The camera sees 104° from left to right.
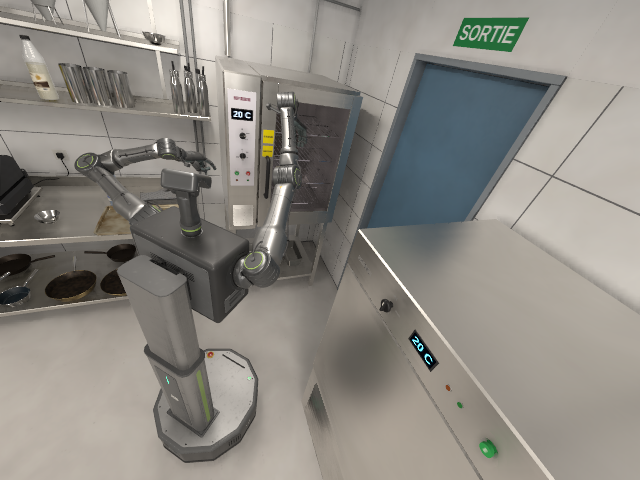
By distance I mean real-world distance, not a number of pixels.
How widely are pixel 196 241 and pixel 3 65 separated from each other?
195.6 cm

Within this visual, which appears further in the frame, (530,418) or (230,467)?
(230,467)

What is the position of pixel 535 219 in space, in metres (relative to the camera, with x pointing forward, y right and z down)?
(1.009, 0.867, -0.083)

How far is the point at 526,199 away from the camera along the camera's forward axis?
3.385ft

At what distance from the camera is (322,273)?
2.904 m

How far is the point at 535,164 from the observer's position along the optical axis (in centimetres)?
99.4

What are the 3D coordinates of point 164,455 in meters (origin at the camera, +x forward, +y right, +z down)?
(1.472, -0.913, 1.266)

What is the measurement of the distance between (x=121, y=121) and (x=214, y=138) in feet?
2.104

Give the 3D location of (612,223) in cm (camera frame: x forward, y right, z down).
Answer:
(81.5, 95.1, -5.4)

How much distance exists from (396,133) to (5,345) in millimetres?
3121

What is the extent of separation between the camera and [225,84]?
4.274ft

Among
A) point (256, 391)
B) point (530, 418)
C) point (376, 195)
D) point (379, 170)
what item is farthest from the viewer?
point (376, 195)

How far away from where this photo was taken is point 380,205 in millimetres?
2041

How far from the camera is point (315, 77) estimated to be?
182.9 centimetres

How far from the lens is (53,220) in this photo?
1.604 metres

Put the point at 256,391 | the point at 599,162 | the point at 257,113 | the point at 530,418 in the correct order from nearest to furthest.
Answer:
the point at 530,418 < the point at 599,162 < the point at 257,113 < the point at 256,391

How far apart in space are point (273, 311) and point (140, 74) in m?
2.101

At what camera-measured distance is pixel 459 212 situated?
1392mm

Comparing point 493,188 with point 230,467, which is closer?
point 493,188

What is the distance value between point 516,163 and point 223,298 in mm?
1290

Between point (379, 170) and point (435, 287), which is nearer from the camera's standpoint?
point (435, 287)

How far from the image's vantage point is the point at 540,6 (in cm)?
94.1

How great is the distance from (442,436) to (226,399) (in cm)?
137.2
